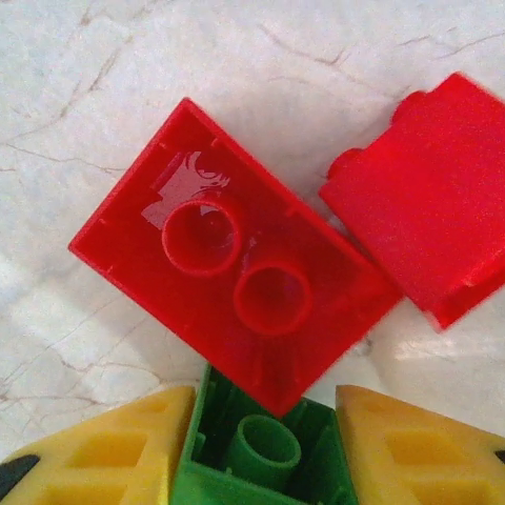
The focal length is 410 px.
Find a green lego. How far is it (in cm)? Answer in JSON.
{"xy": [244, 455], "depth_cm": 6.9}
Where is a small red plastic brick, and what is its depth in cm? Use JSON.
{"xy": [467, 192], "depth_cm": 6.2}
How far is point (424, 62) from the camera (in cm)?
8.1
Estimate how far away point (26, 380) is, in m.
0.100
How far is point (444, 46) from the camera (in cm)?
8.0
